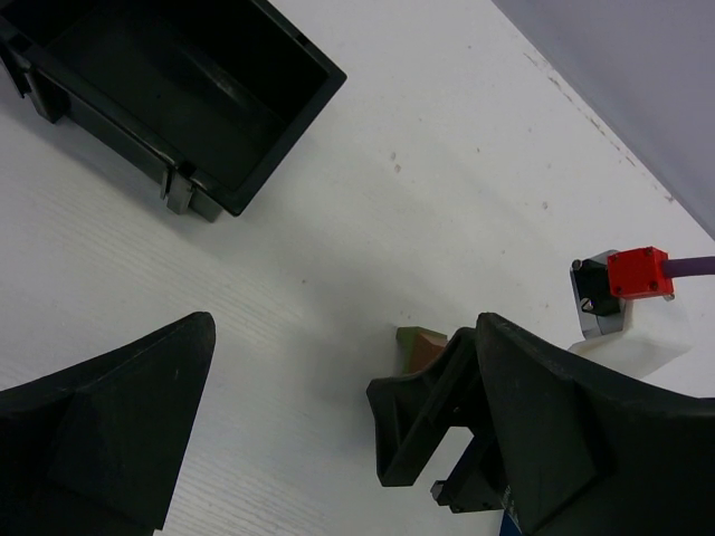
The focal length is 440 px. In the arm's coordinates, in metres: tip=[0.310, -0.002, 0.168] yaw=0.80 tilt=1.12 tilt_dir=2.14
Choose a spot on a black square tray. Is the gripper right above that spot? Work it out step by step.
Black square tray: at (201, 102)
Spot straight below the gripper: (241, 357)
Gap right in the picture ~ -0.042 m
Gap up in the picture ~ 0.178 m
Picture right, in the arm's axes = (cos(yaw), sin(yaw)) = (cos(0.80), sin(0.80)) = (0.697, 0.717)
Picture up, in the arm's axes = (-sin(yaw), cos(yaw)) = (-0.717, 0.697)
Move = gap right * picture right + gap up * picture up = -0.042 * (0.697, 0.717) + 0.178 * (-0.717, 0.697) = (-0.157, 0.094) m
Goal = tip + move = (0.310, -0.002) + (-0.157, 0.094) = (0.153, 0.092) m
Length of the move = sqrt((-0.157)**2 + 0.094**2) = 0.183 m
Lined up (within 0.02 m)? 0.183 >= 0.02, so no
